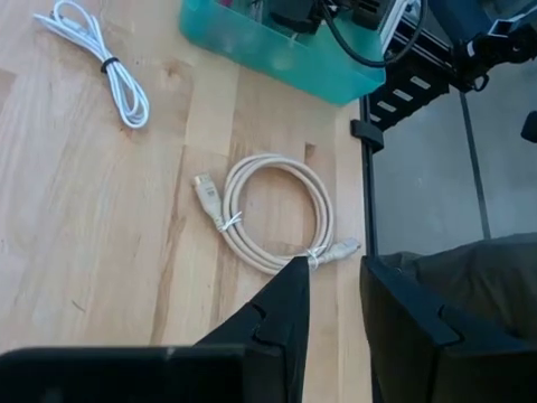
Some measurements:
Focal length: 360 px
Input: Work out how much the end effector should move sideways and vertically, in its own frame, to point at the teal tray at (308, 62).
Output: The gripper should go 0.1 cm left and 6.8 cm up.
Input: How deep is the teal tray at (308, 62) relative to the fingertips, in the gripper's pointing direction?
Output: The teal tray at (308, 62): 35.3 cm.
